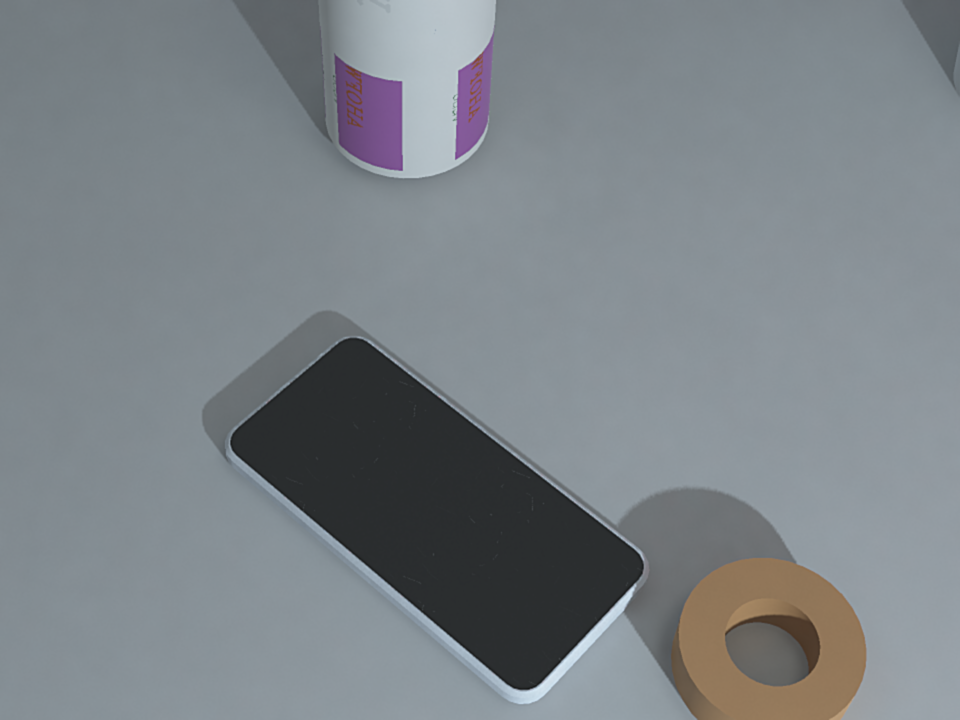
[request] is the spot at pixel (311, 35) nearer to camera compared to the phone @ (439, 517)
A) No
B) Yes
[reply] A
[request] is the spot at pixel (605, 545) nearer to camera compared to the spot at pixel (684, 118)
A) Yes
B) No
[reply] A
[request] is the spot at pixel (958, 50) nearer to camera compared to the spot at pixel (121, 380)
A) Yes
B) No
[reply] B
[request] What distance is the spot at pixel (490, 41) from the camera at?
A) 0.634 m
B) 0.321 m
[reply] A
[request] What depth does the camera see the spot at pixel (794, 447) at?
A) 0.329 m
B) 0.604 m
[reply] B
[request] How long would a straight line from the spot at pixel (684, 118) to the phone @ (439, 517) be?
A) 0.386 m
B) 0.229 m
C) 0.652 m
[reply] B
